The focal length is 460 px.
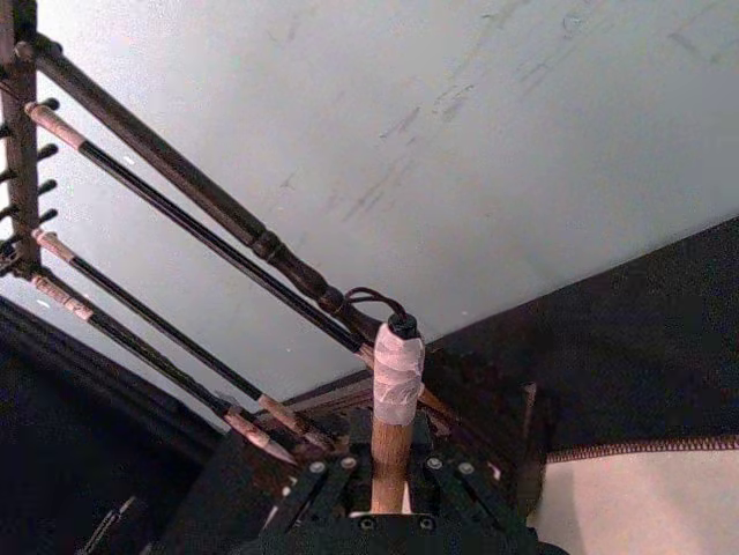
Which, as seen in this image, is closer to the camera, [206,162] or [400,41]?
[400,41]

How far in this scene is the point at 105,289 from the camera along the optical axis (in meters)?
0.298

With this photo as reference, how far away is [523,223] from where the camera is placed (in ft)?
1.126

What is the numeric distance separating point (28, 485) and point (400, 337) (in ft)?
3.583

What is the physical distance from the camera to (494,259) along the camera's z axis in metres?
0.379

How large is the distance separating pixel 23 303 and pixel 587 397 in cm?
109.1

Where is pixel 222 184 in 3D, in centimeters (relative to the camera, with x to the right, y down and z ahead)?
(-14.2, -9.1, 44.4)

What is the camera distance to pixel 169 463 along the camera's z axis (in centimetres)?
102.0

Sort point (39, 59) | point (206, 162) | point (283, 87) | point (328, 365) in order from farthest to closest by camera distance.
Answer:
point (328, 365) → point (206, 162) → point (283, 87) → point (39, 59)

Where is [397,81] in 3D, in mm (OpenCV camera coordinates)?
(21, -131, 302)

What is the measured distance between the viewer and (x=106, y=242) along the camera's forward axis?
621 millimetres

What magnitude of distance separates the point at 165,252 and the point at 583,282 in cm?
48.5

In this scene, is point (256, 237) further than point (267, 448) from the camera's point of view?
No

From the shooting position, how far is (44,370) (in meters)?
0.964

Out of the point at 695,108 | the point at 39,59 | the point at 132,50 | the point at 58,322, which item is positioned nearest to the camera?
the point at 39,59

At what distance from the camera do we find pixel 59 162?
523 millimetres

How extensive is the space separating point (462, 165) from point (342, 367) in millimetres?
365

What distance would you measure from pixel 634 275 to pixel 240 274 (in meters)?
0.413

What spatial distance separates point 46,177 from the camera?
55.9 cm

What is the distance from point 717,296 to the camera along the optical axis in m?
0.246

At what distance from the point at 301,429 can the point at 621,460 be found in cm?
20.6

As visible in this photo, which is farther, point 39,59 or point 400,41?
point 400,41

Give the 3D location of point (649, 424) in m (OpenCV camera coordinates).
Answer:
(0.143, 0.075, 0.229)
